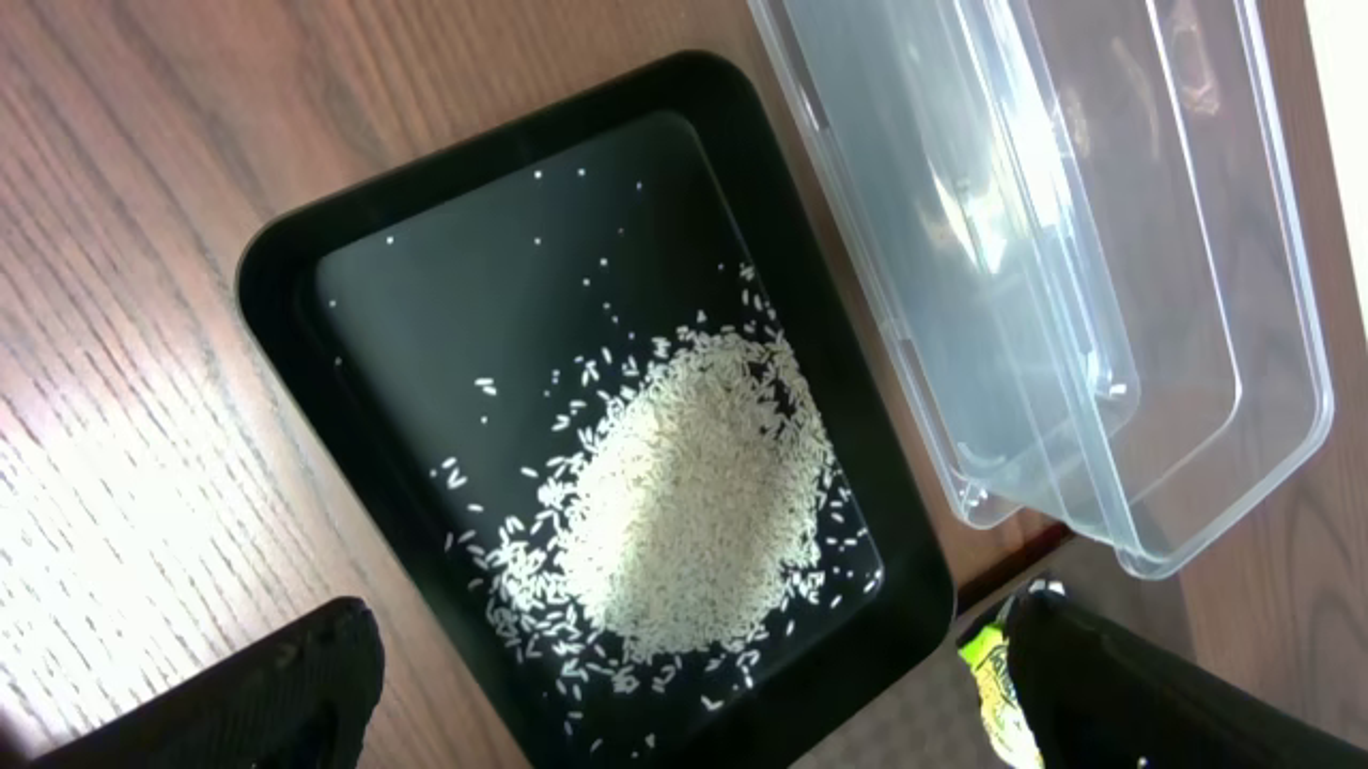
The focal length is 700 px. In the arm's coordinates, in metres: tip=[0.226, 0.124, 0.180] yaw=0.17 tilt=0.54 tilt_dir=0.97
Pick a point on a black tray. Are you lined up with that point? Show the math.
Black tray: at (415, 291)
Where the gripper would land: (497, 436)
Error right in the picture ≈ -0.029 m
Error up in the picture ≈ 0.055 m
Picture right, in the arm's axes = (cos(yaw), sin(yaw)) = (cos(0.17), sin(0.17)) = (0.986, 0.169)
Picture up, in the arm's axes = (-sin(yaw), cos(yaw)) = (-0.169, 0.986)
Move = error right * picture right + error up * picture up = -0.029 * (0.986, 0.169) + 0.055 * (-0.169, 0.986) = (-0.038, 0.049) m
Target = tip + move = (0.226, 0.124) + (-0.038, 0.049) = (0.188, 0.173) m
Length of the move = sqrt((-0.038)^2 + 0.049^2) = 0.062 m
Lined up (within 0.02 m)? 0.062 >= 0.02, so no
